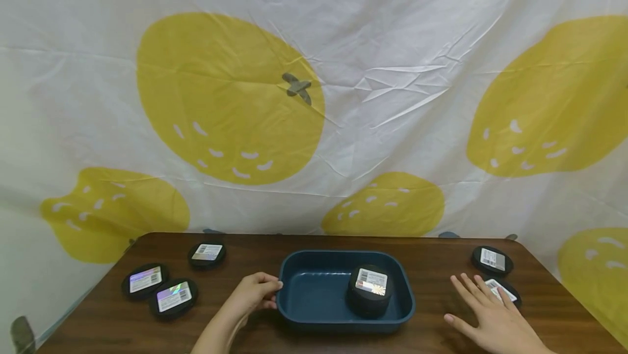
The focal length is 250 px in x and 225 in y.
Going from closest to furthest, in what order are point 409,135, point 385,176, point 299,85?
1. point 299,85
2. point 409,135
3. point 385,176

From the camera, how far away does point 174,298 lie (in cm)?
47.5

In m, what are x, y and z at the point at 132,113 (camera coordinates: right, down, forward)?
(-0.330, -0.127, 0.448)

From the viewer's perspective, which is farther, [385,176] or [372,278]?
[385,176]

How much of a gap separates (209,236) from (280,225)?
192 mm

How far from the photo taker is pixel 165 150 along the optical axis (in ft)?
1.636

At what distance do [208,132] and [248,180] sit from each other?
0.424 feet

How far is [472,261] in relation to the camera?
0.593 metres

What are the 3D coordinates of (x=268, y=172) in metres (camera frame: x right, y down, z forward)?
(-0.099, -0.011, 0.506)

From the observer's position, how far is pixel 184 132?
1.526 feet

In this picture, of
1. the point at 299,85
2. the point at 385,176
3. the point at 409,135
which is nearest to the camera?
the point at 299,85

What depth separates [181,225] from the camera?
0.628m

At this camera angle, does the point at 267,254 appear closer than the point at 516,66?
No

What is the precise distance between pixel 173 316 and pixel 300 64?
1.749 ft

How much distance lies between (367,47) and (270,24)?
5.81 inches

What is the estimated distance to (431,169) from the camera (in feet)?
1.780

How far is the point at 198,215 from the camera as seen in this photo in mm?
613

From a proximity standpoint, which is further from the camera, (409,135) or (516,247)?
(516,247)

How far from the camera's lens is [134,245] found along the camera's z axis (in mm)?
620

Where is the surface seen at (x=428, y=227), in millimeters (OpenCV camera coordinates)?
(285, 140, 650)

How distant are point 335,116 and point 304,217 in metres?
0.285

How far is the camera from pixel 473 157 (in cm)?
52.6

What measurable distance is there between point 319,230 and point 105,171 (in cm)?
47.1
